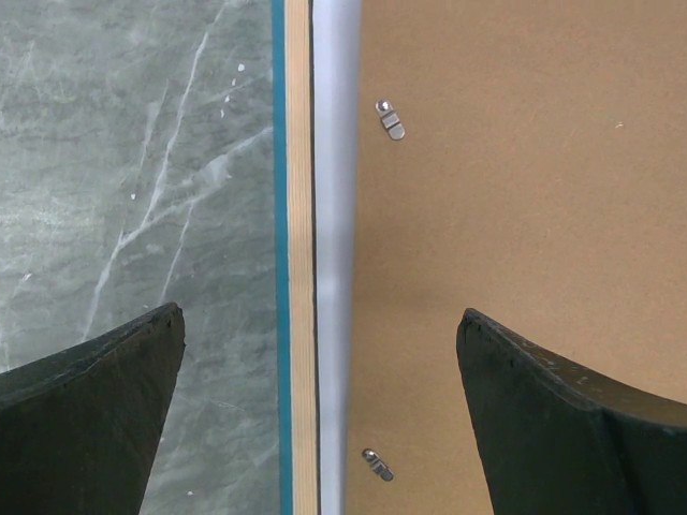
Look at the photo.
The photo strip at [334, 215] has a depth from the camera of eleven inches.
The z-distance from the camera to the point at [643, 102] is nine inches.
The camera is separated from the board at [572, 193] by nine inches.
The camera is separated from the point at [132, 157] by nine inches.
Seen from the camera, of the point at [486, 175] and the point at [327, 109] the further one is the point at [327, 109].
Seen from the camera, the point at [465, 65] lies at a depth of nine inches.
